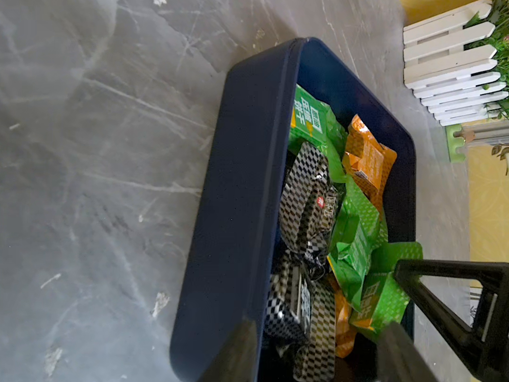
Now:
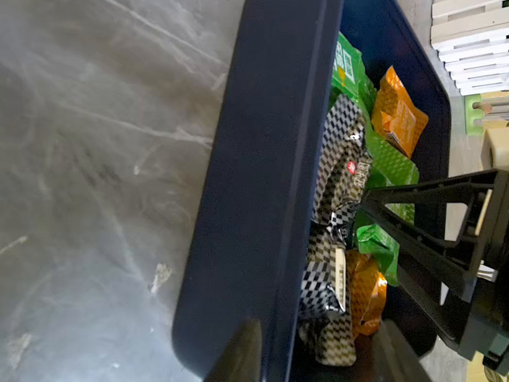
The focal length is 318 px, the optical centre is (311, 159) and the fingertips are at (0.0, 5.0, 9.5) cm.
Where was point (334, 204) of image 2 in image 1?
[309, 234]
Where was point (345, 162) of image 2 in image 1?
[315, 198]
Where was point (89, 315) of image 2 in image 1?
[105, 335]
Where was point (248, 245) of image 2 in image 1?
[228, 273]
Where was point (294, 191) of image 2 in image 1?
[260, 235]
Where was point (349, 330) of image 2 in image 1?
[325, 352]
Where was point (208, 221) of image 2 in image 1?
[198, 255]
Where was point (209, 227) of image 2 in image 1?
[199, 260]
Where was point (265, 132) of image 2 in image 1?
[240, 183]
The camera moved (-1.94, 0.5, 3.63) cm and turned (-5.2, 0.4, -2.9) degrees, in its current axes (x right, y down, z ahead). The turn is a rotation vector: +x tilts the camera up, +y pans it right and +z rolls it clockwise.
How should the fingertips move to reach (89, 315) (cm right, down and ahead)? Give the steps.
Same point in image 1: (105, 335)
Lens distortion: small, but non-square pixels can throw off triangulation
Estimated depth ≈ 10.8 cm
Right of the camera ≈ -7.6 cm
Down from the camera ≈ 5.0 cm
Offset = (right, down, depth) - fingertips = (-7.6, 5.0, 10.8) - (0.0, 5.0, 9.5) = (-7.6, 0.0, 1.3) cm
Between the fingers? no
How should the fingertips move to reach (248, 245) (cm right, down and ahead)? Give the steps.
Same point in image 1: (228, 273)
Lens distortion: small
Without the rotation = (228, 273) rotated by (5.2, -0.4, 2.9) degrees = (223, 237)
Parallax in x = 223 - 248 = -25 px
Pixels from centre = 223 - 311 = -88 px
Depth = (focal length * move right - pixels from centre * move ahead) / parallax = (318 * (-1.94) - (-88) * 3.63) / (-25) = (-616.92 - (-319.44)) / (-25) = -297.48 / (-25) = 11.9 cm
Right of the camera ≈ -2.4 cm
Down from the camera ≈ 3.0 cm
Offset = (right, down, depth) - fingertips = (-2.4, 3.0, 11.9) - (0.0, 5.0, 9.5) = (-2.4, -2.0, 2.4) cm
Between the fingers? no
